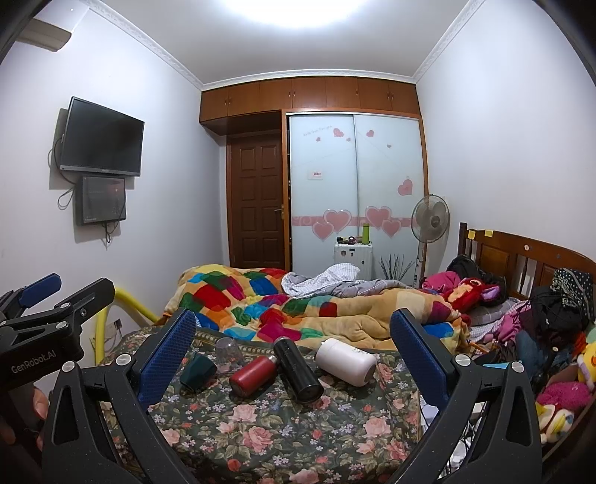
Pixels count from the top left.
The spot at (306, 130) and the green cup located at (197, 370) sit about 2.33m from each other.
The camera depth at the green cup located at (197, 370) is 0.44m.
Comparing the spot at (339, 278) and the spot at (139, 318), the more distant object is the spot at (139, 318).
